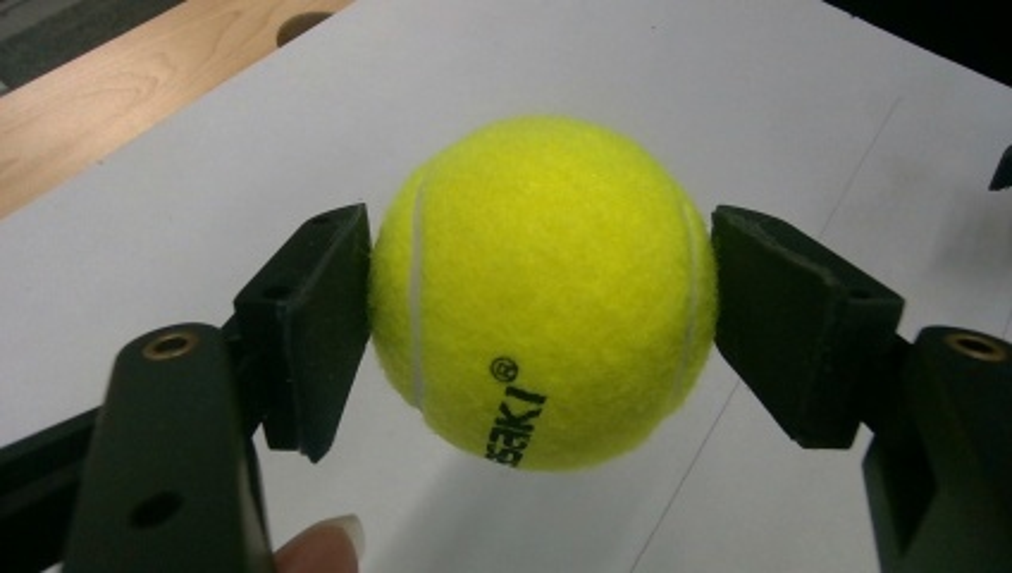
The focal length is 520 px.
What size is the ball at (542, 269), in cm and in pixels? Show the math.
True size: about 6.7 cm
Opposite edges: (542, 115), (542, 469)
Size in pixels = 469 - 115 = 354 px
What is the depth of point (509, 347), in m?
0.086
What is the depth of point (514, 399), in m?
0.089
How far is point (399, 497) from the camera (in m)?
0.188
